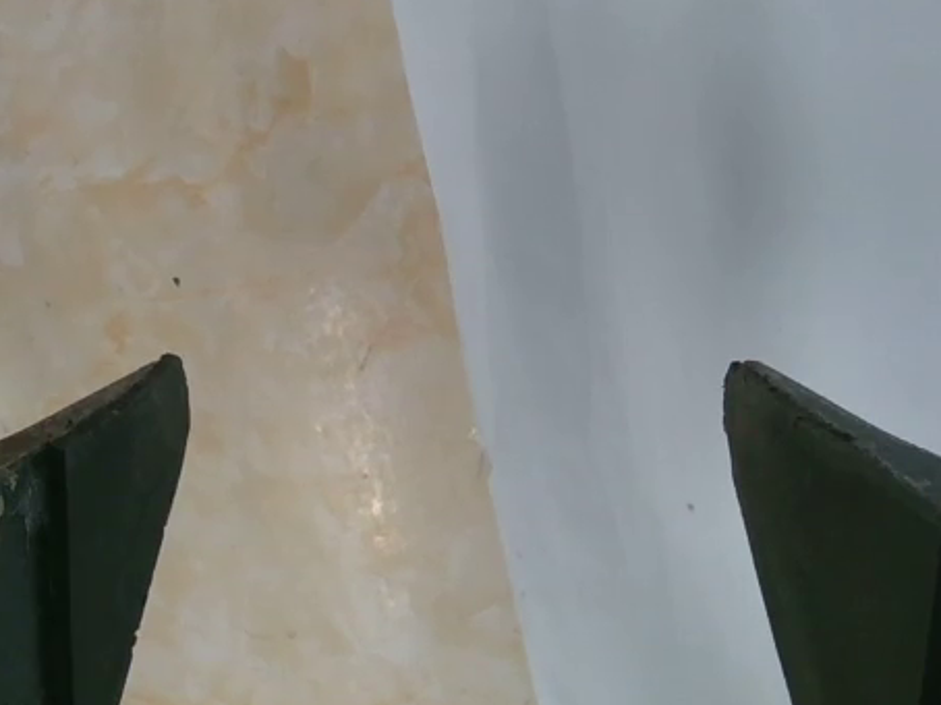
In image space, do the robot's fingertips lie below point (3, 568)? No.
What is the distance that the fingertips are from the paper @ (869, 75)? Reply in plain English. Right now, the paper @ (869, 75) is 14 cm from the gripper tips.
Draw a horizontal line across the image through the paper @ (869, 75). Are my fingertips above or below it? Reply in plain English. In the image, the fingertips are below the paper @ (869, 75).
